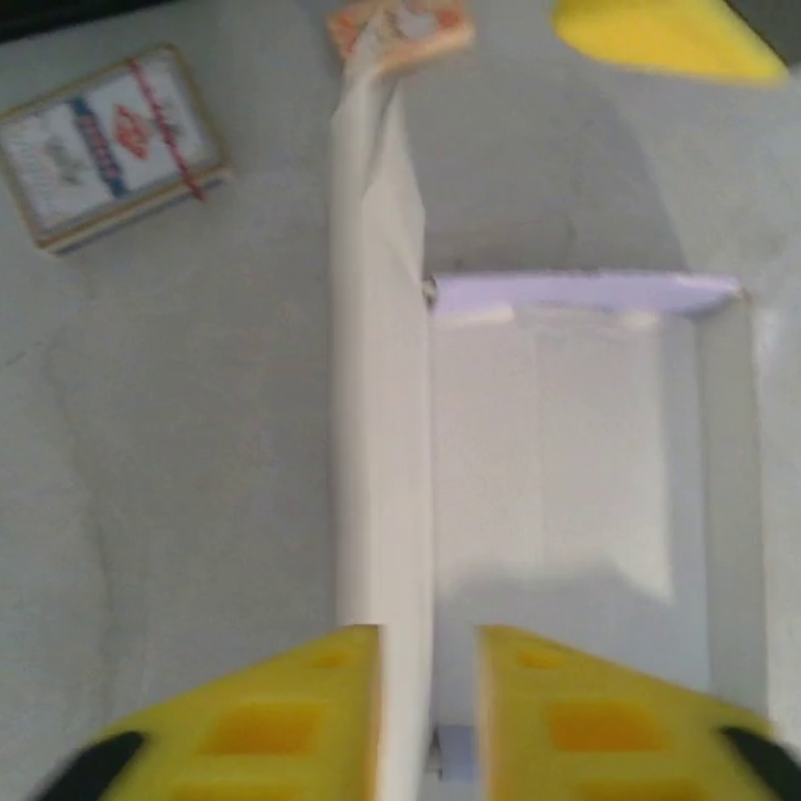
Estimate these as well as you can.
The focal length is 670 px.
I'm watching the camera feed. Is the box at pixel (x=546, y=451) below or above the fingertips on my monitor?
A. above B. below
A. above

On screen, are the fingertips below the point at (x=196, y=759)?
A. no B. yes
A. no

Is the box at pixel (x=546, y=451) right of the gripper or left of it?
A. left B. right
B. right

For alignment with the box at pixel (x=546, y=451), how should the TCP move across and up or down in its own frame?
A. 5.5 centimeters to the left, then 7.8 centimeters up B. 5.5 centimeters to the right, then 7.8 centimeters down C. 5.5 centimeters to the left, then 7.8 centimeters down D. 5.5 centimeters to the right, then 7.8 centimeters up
B. 5.5 centimeters to the right, then 7.8 centimeters down

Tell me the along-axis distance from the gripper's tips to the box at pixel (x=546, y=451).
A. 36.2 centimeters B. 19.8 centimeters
B. 19.8 centimeters

